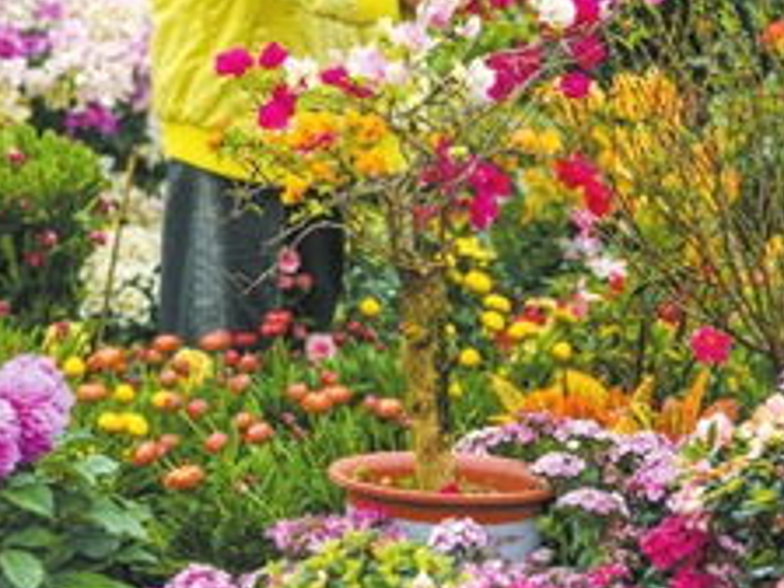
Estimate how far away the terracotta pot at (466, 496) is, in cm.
402.7
